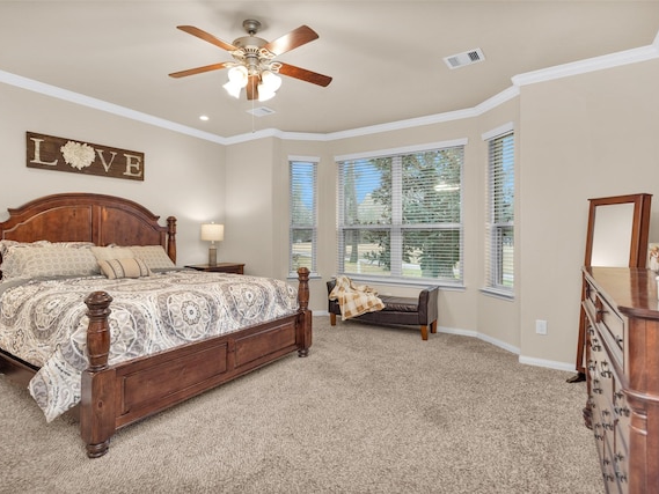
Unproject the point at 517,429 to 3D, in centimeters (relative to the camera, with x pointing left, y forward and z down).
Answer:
(-116, 238, 114)

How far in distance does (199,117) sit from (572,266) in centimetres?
446

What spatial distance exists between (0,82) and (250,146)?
2859mm

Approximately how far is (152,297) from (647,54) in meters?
4.25

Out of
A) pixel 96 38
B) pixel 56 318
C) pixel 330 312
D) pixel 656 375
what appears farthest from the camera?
pixel 330 312

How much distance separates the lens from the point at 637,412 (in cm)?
110

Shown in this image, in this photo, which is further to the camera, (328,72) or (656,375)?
(328,72)

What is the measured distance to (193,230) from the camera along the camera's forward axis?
535 cm

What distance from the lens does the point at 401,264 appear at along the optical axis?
5.22 m

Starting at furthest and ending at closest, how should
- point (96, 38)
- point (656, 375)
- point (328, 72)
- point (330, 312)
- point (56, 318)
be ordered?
point (330, 312), point (328, 72), point (96, 38), point (56, 318), point (656, 375)

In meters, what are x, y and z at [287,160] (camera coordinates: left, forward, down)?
(0.62, 5.54, -1.29)

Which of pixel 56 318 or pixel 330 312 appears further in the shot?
pixel 330 312

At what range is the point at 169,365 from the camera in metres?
2.46

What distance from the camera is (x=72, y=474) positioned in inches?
72.8

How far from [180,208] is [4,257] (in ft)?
6.89

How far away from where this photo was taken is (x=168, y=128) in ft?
16.3

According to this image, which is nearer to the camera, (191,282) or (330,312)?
(191,282)

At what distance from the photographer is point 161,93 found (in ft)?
12.9

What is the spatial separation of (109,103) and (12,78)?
893 millimetres

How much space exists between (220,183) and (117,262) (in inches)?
96.4

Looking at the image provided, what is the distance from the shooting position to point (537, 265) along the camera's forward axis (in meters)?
3.60

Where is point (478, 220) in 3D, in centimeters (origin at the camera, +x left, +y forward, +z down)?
(-180, 461, -32)

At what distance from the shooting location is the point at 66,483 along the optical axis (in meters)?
1.78
